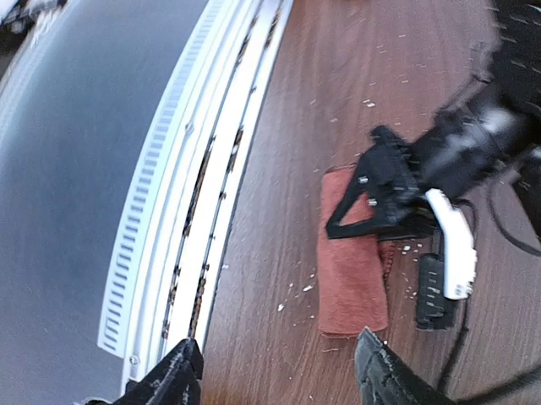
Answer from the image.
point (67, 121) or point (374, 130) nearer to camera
Point (374, 130).
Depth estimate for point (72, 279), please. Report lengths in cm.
28.4 centimeters.
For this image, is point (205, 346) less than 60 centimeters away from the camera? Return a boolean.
True
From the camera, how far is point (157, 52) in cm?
34.9 centimeters.
